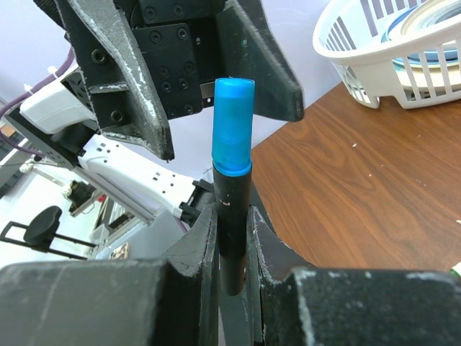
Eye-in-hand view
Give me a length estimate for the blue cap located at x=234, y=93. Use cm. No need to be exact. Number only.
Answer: 4
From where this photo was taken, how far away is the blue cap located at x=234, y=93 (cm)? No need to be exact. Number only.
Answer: 10
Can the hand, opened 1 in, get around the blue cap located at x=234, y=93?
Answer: Yes
